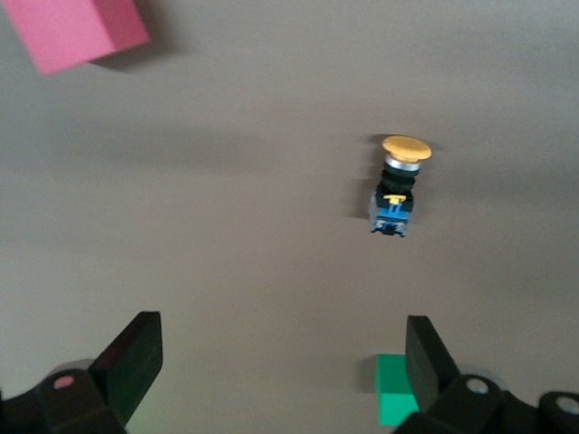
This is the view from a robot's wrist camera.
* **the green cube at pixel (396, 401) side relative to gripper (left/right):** right
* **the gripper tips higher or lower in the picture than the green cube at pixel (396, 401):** higher
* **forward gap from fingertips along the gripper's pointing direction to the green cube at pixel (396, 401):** 24 cm
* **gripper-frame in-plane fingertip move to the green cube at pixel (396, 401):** right by 10 cm and down by 18 cm
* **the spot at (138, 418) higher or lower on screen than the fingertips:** lower
